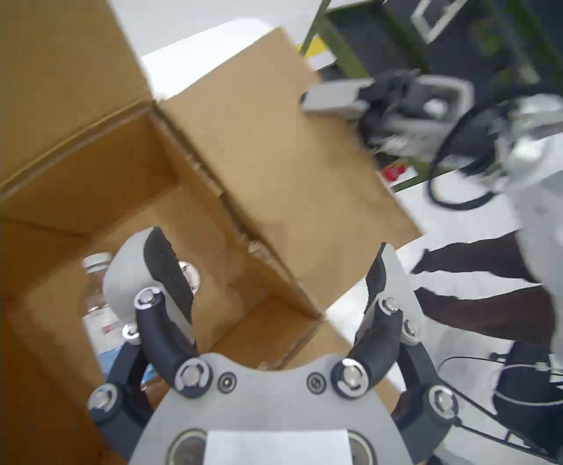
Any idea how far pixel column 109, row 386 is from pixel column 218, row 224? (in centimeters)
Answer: It's about 24.3 cm.
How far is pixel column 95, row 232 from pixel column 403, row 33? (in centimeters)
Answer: 118.4 cm
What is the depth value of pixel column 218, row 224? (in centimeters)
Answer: Pixel column 218, row 224 sits about 29.7 cm away.
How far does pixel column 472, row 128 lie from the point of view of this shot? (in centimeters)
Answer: I'd say 14.5 cm.
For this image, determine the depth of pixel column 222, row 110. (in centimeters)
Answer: Roughly 17.4 cm from the viewpoint.
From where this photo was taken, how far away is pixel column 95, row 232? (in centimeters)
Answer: The depth is 27.7 cm.
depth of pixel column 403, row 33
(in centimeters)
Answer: Close to 75.1 cm.
